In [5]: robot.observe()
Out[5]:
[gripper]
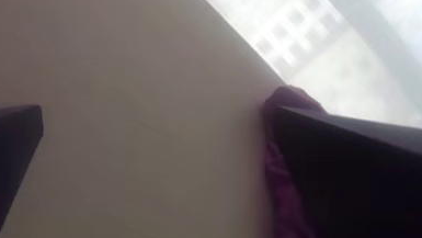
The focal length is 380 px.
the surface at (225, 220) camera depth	28.6 cm
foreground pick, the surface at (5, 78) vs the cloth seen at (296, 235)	the surface at (5, 78)
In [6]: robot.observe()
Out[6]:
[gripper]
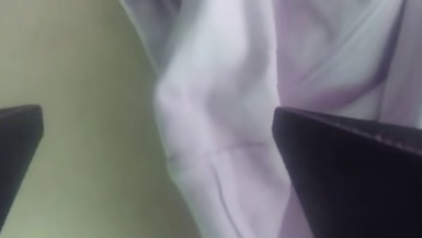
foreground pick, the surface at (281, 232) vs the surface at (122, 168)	the surface at (281, 232)
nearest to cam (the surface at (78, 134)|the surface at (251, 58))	the surface at (251, 58)
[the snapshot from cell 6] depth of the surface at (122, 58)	19.7 cm
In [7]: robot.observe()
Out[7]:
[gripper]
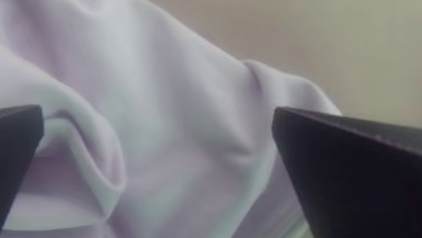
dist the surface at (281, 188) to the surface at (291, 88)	4.0 cm
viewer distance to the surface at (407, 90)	19.9 cm
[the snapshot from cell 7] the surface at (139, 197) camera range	14.3 cm
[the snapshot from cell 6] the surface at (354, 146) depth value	7.2 cm
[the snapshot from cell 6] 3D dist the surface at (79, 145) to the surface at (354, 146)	16.7 cm
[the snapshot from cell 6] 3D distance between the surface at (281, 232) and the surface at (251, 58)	7.0 cm
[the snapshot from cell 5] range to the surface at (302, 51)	70.9 cm
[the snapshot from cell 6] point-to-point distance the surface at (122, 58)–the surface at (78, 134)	5.0 cm
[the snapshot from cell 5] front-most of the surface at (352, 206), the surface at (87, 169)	the surface at (352, 206)
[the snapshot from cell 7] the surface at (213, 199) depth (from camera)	14.2 cm
